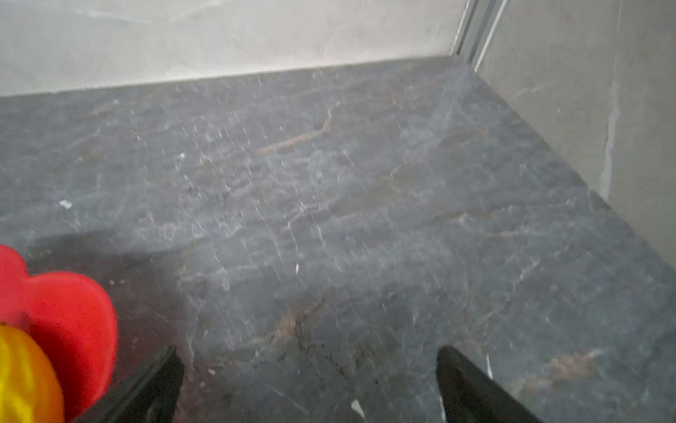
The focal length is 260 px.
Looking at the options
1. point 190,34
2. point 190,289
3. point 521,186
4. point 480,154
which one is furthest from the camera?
point 190,34

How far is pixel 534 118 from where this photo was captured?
0.361m

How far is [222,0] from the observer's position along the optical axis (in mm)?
329

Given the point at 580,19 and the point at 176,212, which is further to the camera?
the point at 580,19

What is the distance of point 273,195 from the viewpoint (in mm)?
234

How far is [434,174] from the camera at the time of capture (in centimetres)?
25.7

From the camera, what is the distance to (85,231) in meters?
0.204

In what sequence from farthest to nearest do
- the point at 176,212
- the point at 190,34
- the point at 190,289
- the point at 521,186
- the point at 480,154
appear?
the point at 190,34
the point at 480,154
the point at 521,186
the point at 176,212
the point at 190,289

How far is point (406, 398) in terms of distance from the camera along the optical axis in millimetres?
153

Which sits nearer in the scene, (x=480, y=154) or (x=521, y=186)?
(x=521, y=186)

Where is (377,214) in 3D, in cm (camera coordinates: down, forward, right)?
(0.2, 22.6, 3.2)

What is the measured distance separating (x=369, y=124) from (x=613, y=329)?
24.2cm

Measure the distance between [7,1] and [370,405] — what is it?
0.563 metres

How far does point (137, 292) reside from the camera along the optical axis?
177 mm

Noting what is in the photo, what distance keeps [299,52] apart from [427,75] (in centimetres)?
18.8

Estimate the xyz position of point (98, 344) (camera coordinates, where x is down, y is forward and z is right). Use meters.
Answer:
(0.061, 0.120, -0.117)

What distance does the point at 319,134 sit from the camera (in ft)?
0.941

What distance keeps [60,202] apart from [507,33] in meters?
0.556

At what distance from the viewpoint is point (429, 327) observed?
175 mm

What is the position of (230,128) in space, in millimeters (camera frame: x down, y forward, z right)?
(-89, 290, -124)

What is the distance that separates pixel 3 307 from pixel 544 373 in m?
0.308

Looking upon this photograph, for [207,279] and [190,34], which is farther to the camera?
[190,34]

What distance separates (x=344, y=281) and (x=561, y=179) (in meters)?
0.223
